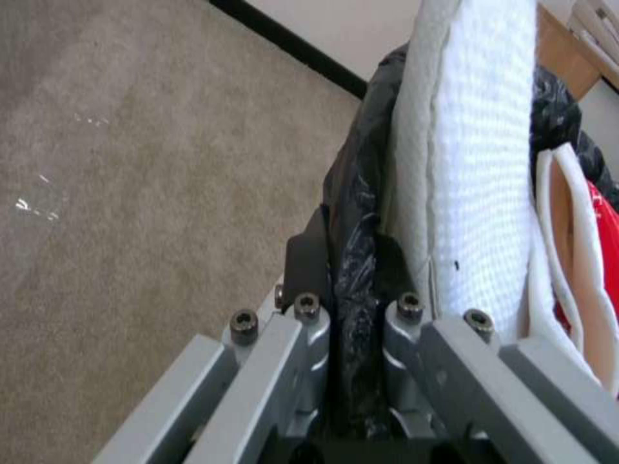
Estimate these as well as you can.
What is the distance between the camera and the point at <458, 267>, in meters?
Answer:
0.106 m
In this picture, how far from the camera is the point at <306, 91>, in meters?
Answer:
0.910 m
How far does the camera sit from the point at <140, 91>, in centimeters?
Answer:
60.2 cm
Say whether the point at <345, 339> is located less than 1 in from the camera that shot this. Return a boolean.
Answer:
False
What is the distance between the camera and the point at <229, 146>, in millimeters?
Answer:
648 mm
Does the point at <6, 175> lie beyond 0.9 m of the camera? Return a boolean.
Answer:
False
